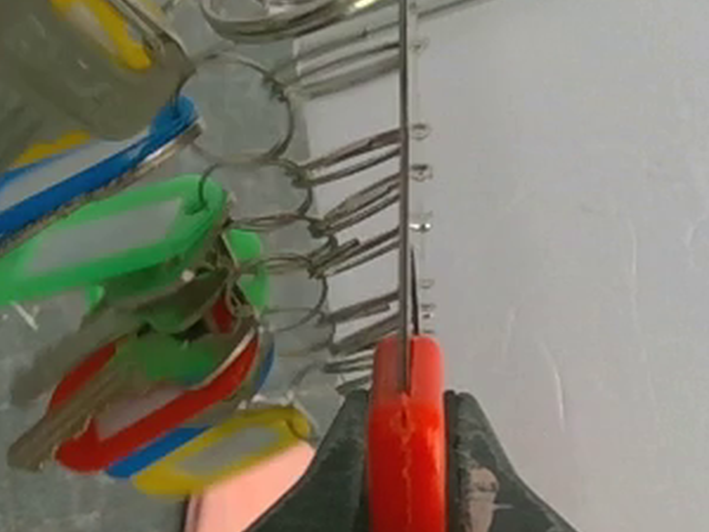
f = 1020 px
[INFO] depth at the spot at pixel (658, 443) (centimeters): 74
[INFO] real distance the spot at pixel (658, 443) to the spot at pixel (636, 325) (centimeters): 9
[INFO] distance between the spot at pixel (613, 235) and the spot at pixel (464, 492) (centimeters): 71
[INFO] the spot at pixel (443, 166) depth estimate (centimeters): 86
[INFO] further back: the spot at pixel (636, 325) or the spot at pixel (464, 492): spot at pixel (636, 325)
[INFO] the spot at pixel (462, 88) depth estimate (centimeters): 87
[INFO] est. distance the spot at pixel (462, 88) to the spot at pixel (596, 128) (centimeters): 13
